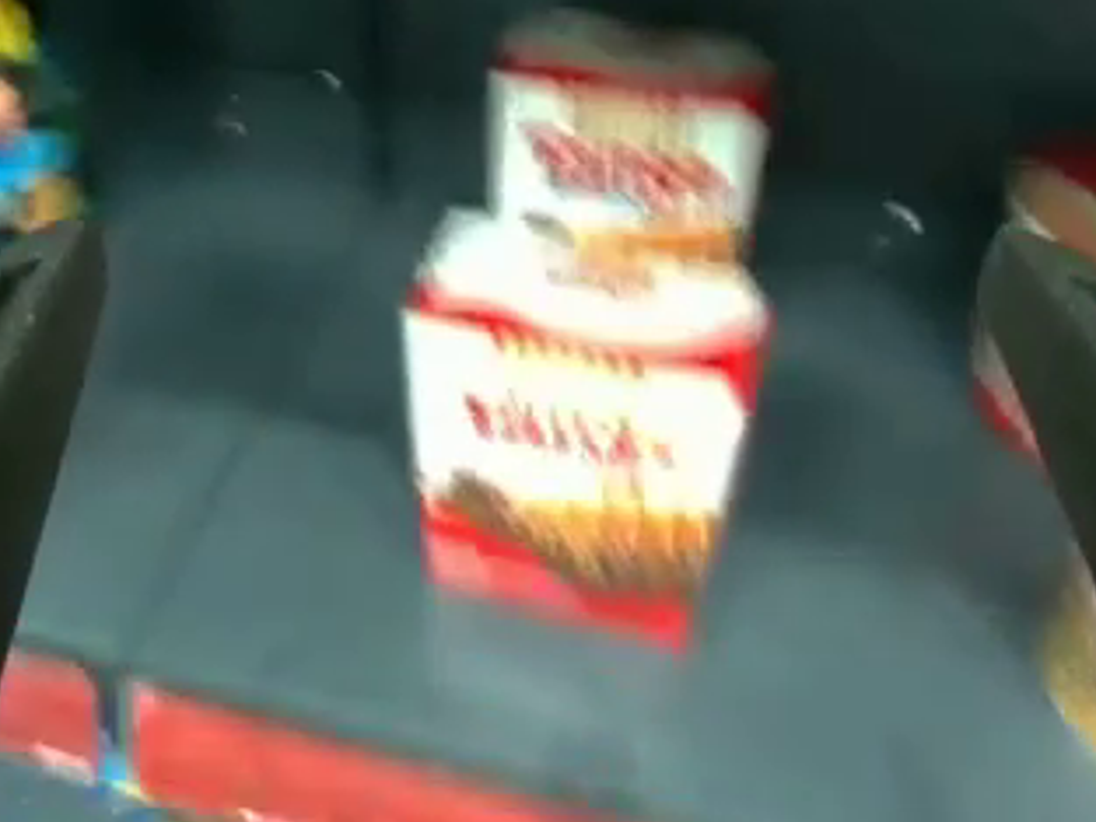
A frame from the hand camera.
A gripper closing on the orange cake box @ column 583, row 358 needs an opening of about 10.3 cm.
The camera is separated from the orange cake box @ column 583, row 358 by 33.5 cm.
